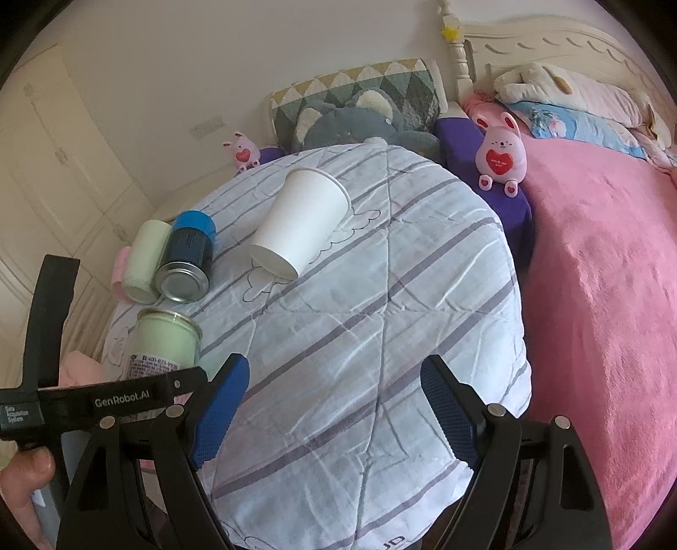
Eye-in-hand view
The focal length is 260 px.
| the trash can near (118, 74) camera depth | Trash can not found |
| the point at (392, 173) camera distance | 11.6 in |
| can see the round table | Yes |
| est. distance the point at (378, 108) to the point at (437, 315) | 33.1 in |
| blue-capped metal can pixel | (186, 258) |
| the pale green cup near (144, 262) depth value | 10.9 in |
